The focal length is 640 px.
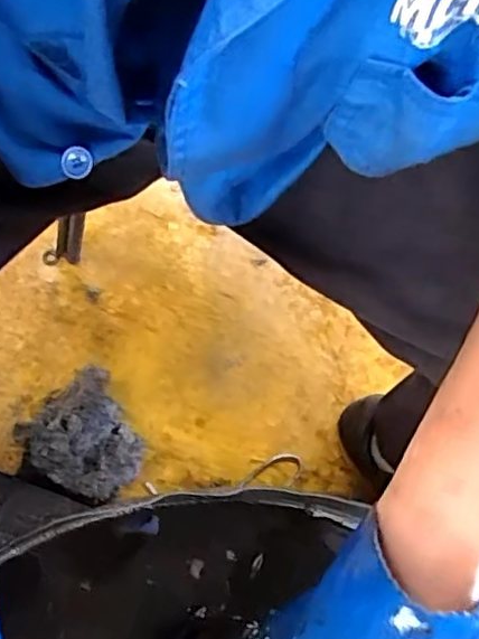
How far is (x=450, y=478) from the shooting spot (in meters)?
0.33

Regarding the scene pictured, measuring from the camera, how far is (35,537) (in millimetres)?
406

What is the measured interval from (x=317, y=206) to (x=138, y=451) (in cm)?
41.3

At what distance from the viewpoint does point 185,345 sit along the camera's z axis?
2.876ft

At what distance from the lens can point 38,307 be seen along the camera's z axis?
86.0 centimetres

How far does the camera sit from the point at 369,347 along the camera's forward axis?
919 millimetres

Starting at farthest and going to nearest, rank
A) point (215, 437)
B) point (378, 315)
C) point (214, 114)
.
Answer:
point (215, 437) → point (378, 315) → point (214, 114)

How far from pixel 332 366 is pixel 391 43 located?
2.157 feet

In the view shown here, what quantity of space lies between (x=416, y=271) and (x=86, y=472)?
1.594 ft

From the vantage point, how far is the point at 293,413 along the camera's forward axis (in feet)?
2.85

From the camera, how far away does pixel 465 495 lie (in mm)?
327

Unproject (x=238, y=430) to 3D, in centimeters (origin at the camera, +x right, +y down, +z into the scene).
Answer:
(-0.4, 15.1, 83.9)

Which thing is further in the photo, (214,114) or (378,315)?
(378,315)

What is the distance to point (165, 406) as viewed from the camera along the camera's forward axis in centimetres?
83.5

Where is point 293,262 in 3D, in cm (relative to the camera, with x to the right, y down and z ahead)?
(3.7, -3.7, 53.2)

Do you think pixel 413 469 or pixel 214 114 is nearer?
pixel 214 114

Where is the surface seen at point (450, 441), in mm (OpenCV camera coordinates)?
(101, 65, 337)

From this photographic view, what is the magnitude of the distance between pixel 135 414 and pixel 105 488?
107 mm

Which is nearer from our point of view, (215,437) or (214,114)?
(214,114)

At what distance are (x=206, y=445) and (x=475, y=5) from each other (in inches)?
24.82

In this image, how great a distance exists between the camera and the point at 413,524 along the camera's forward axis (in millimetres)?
331

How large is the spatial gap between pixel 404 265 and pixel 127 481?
1.484 ft

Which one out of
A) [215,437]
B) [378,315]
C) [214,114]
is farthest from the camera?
[215,437]
